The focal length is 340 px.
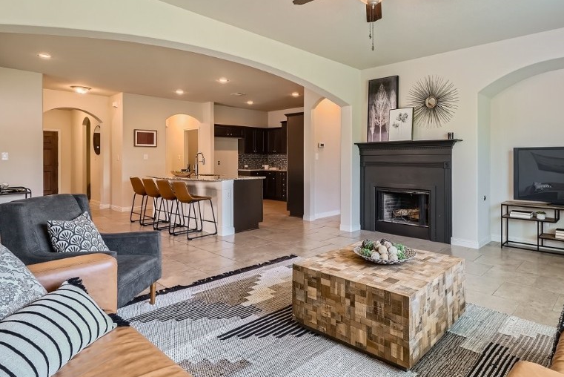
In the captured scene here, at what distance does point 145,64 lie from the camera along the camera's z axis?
550 centimetres

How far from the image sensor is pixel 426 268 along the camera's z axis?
2.17m

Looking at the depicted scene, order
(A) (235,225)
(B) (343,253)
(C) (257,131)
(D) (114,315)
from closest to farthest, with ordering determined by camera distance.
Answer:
(D) (114,315) → (B) (343,253) → (A) (235,225) → (C) (257,131)

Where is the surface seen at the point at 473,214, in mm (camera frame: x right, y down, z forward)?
(2524, 334, 4252)

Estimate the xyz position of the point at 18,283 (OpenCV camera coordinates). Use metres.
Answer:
(-1.00, 0.36, 1.54)

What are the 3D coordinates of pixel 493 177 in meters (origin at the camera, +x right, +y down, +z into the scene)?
(2.99, -0.15, 4.47)

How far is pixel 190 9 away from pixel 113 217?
5.30 m

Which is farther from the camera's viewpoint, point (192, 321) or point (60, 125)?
point (60, 125)

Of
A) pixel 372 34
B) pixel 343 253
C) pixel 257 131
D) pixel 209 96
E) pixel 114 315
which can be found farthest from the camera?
pixel 257 131

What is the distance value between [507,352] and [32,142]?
24.1 ft

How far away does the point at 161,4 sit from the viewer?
3244mm

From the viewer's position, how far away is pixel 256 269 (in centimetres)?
377

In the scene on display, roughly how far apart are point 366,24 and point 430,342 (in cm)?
307

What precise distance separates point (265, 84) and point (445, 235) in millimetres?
4231

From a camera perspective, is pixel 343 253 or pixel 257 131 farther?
pixel 257 131

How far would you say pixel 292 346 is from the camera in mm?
2229

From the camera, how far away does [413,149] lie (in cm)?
467

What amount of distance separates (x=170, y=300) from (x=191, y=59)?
350 cm

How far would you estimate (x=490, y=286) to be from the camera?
297cm

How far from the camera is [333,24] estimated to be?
139 inches

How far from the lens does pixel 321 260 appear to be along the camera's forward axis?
2.44 metres

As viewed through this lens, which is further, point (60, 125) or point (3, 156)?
point (60, 125)

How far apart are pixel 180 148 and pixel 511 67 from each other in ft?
29.7
